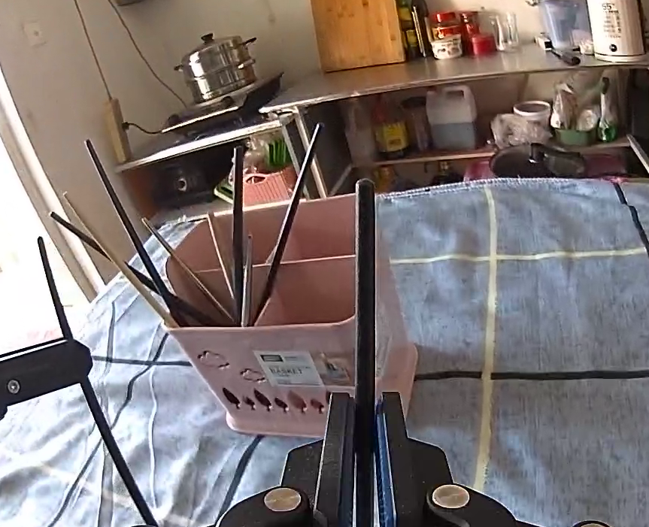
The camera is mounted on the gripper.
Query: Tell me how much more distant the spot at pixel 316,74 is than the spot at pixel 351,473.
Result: approx. 59.7 inches
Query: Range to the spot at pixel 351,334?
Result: approx. 10.0 inches
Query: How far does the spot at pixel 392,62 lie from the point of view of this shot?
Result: approx. 57.6 inches
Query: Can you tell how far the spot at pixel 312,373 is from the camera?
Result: approx. 11.2 inches
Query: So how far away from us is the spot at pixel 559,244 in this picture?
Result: approx. 16.5 inches
